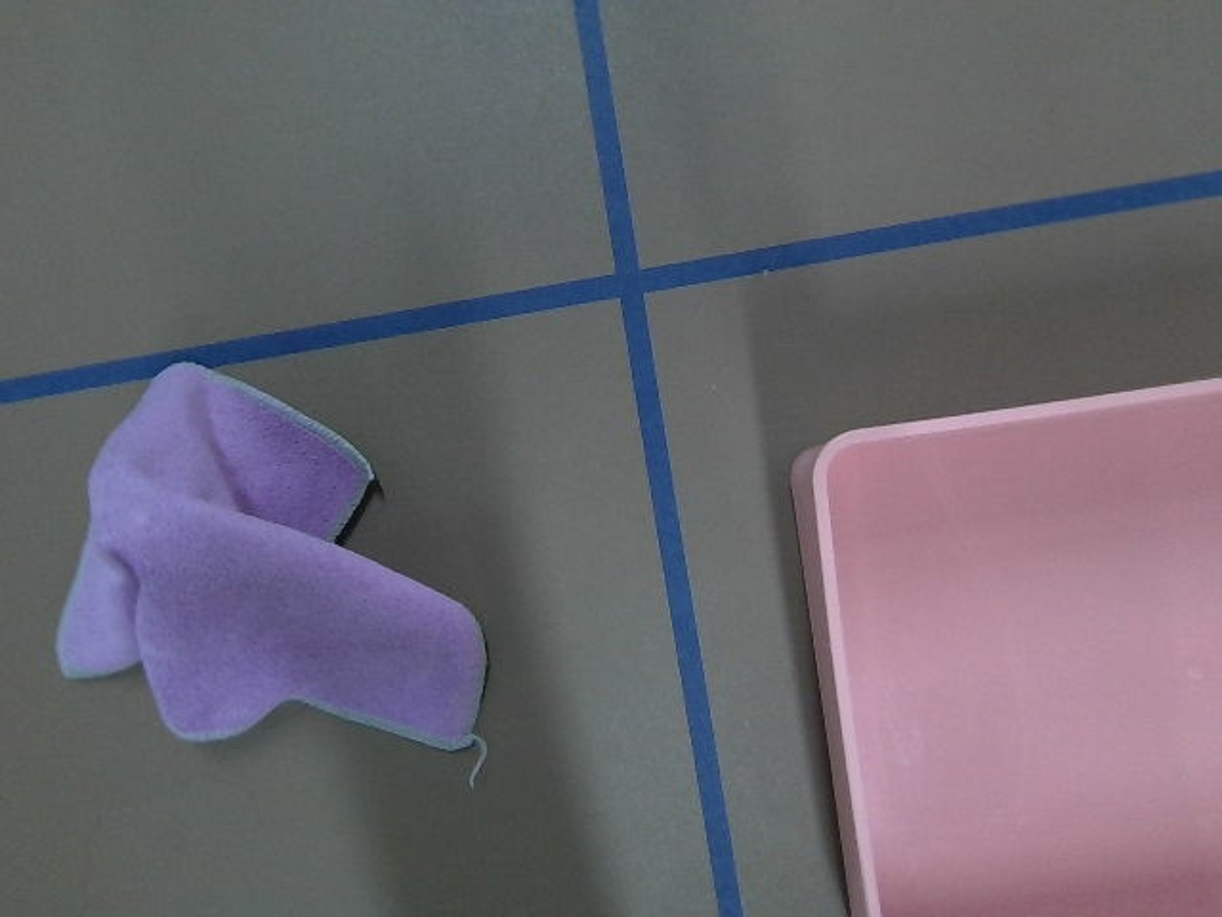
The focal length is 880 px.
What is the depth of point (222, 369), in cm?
37.9
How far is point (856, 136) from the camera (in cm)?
36.6
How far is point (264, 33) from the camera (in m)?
0.373
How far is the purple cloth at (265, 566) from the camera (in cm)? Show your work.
Physical span ≈ 14.0 cm
Edge pixels: (88, 531), (461, 606)
Span in the image = √((461 − 88)² + (606 − 531)²) = 380 px
Distance from the camera = focal length × physical span ÷ span in the image = 880 × 14.0 ÷ 380 = 32.4 cm
